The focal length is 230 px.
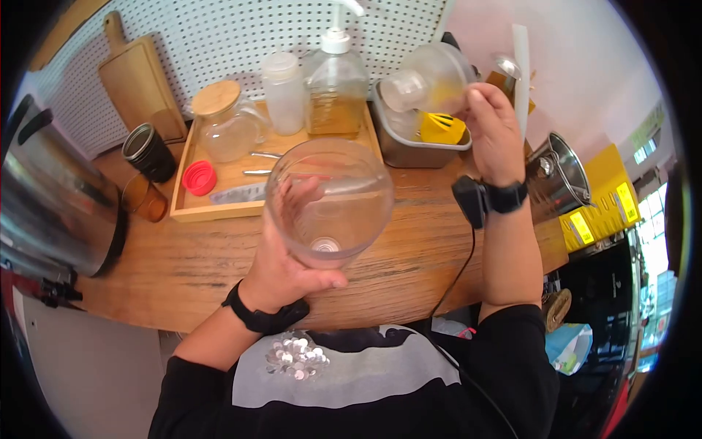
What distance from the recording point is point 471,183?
0.224m

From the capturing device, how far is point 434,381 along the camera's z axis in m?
0.159

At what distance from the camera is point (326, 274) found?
0.660 ft

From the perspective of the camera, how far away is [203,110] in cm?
27.4

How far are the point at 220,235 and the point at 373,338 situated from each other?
0.945 ft

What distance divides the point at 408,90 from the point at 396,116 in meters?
0.270

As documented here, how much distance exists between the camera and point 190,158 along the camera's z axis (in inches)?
14.52

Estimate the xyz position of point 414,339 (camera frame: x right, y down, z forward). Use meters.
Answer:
(0.090, 0.143, 0.230)

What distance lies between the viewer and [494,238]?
0.787 feet

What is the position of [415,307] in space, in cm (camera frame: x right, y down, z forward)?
(12.5, 14.3, 33.3)

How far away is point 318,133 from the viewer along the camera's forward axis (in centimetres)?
40.1

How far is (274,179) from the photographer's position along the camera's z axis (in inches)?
6.01

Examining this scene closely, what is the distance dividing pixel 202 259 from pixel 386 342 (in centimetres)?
30.9

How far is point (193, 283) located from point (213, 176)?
189 mm

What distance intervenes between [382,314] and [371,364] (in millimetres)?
126

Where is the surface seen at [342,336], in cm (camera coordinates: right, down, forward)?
(0.5, 14.2, 24.8)

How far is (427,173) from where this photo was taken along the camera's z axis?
1.368 feet
